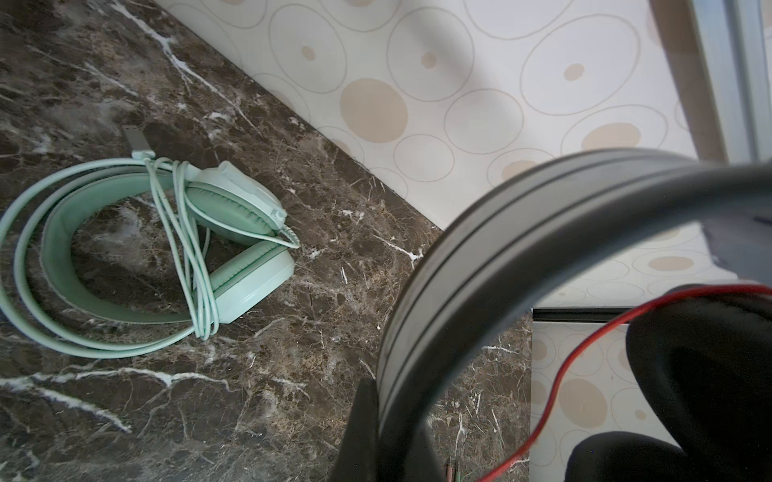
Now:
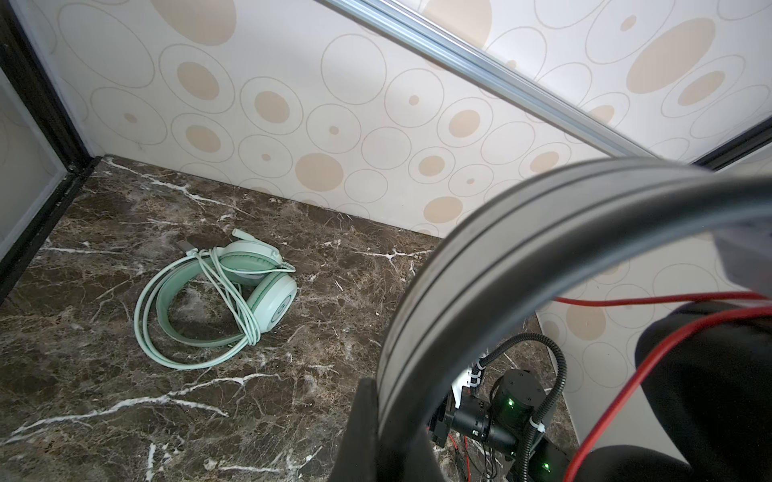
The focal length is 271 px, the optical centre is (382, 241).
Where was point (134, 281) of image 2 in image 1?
[24, 161]
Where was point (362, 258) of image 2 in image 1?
[381, 248]
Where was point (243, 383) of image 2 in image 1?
[169, 384]
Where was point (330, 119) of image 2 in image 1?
[433, 40]
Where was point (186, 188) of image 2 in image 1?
[169, 43]
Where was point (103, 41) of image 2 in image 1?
out of view
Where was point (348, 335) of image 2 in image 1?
[336, 348]
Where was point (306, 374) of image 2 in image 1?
[267, 389]
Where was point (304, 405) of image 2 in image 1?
[251, 435]
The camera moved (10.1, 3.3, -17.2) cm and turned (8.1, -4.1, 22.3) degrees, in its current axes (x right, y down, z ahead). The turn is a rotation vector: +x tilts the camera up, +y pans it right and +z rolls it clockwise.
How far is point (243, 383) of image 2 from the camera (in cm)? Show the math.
In image 1: (169, 384)
Lens distortion: small, but non-square pixels can throw off triangulation
Depth by eye ~ 44.0 cm
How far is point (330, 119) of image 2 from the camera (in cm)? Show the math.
In image 1: (433, 40)
Lens distortion: small, but non-square pixels can throw off triangulation
Depth by eye ~ 50.2 cm
